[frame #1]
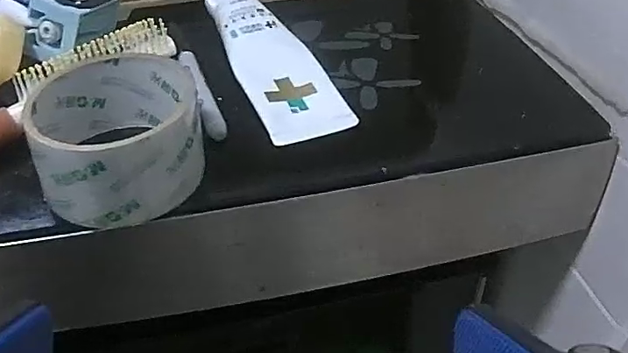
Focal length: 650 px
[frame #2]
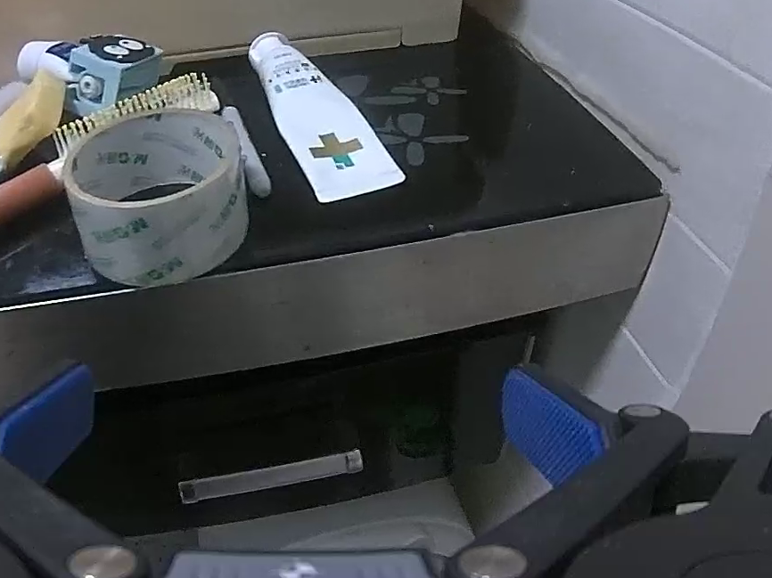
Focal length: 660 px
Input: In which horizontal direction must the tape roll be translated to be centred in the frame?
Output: Right
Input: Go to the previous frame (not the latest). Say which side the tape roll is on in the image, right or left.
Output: Left
